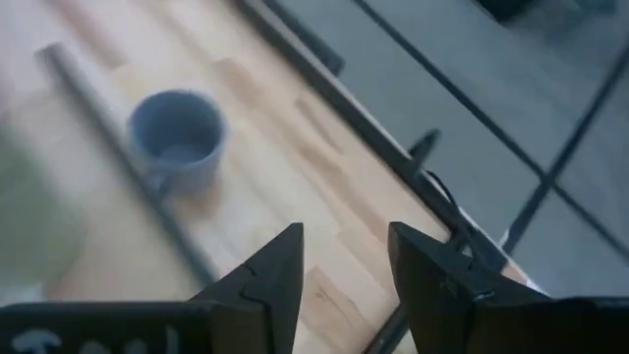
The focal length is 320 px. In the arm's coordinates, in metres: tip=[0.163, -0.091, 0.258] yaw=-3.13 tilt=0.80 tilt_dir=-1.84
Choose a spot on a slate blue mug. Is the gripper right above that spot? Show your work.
Slate blue mug: pixel (178, 128)
Spot straight below the gripper: (255, 288)
Offset right in the picture ≈ -0.104 m
Offset up in the picture ≈ 0.164 m
Picture right, in the arm's axes = (cos(yaw), sin(yaw)) = (cos(-3.13), sin(-3.13)) = (-1.000, -0.012)
Picture up, in the arm's axes = (-sin(yaw), cos(yaw)) = (0.012, -1.000)
Move = offset right × picture right + offset up × picture up = -0.104 × (-1.000, -0.012) + 0.164 × (0.012, -1.000) = (0.106, -0.163) m
Target = tip + move = (0.163, -0.091) + (0.106, -0.163) = (0.269, -0.254) m
Length of the move = √(0.106² + (-0.163)²) = 0.194 m
Lined up (within 0.02 m)? 0.194 ≥ 0.02, so no
